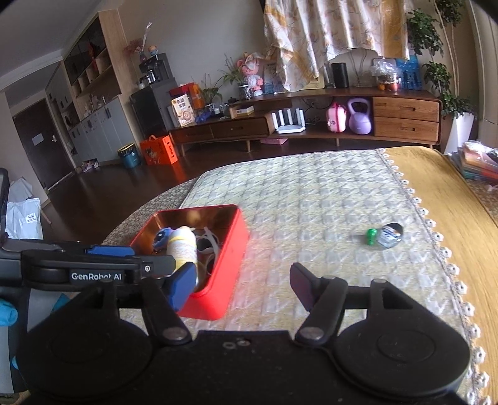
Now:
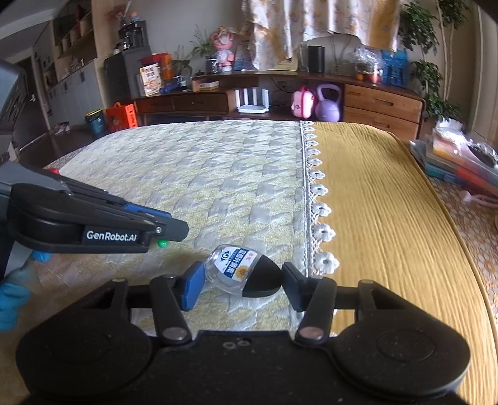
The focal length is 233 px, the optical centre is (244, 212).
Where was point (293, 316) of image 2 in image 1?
[437, 261]
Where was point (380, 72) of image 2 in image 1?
[399, 80]
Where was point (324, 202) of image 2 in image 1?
[422, 207]
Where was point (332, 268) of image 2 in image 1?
[441, 238]
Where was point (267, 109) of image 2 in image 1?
[304, 127]
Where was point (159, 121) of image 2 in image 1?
[196, 150]
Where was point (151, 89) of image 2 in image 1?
[185, 119]
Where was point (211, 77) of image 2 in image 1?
[246, 103]
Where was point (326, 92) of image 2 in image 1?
[355, 105]
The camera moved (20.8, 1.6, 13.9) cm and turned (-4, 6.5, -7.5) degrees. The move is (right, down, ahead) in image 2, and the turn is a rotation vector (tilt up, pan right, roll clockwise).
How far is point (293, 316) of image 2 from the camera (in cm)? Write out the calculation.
Same point in image 1: (437, 261)
Lens distortion: too large to triangulate
Depth by eye ≈ 14.4 cm
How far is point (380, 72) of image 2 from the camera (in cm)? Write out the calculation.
Same point in image 1: (399, 80)
Lens distortion: too large to triangulate
Depth by eye ≈ 109.3 cm
